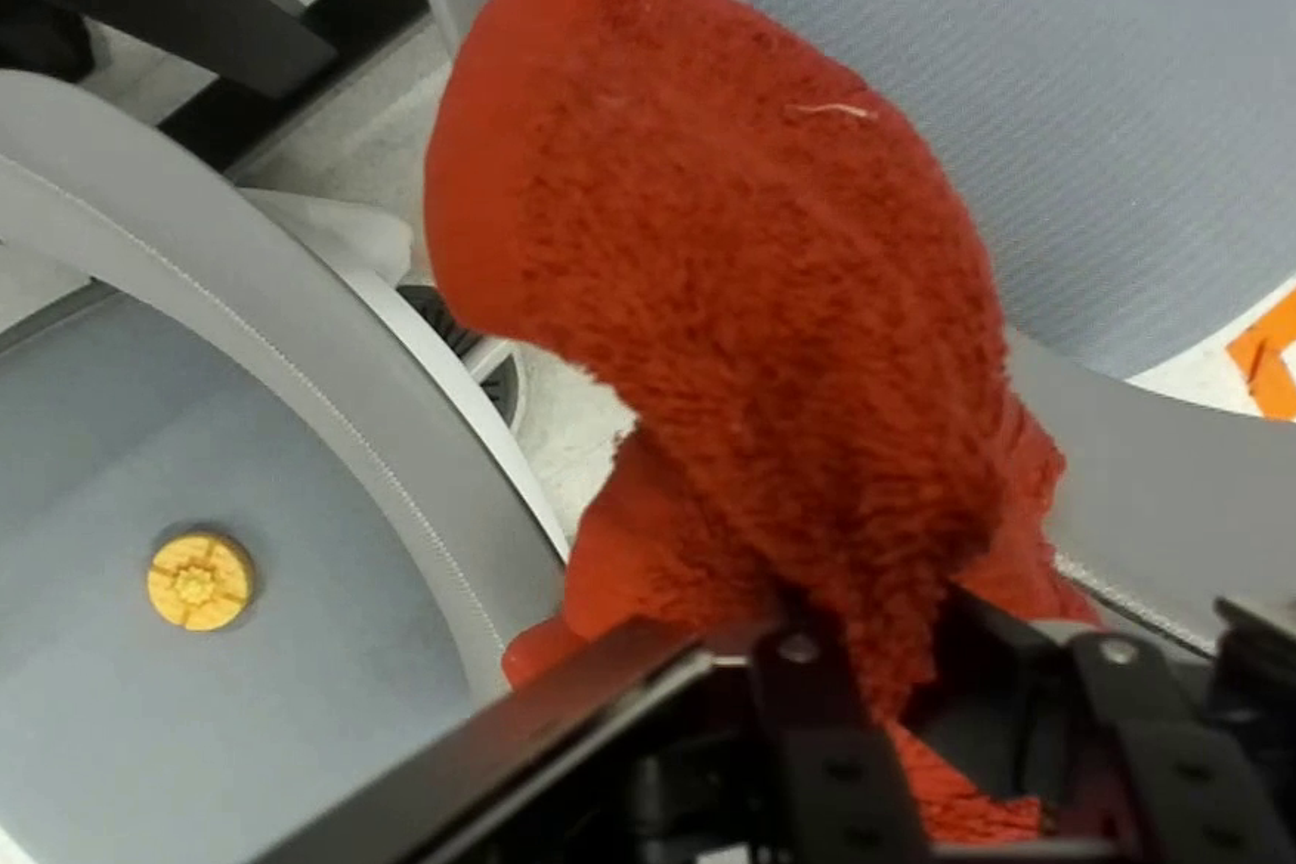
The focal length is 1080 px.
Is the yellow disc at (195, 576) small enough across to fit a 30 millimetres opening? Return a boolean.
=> False
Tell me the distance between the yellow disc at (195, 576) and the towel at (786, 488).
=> About 723 millimetres.
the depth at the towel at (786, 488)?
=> About 150 millimetres.
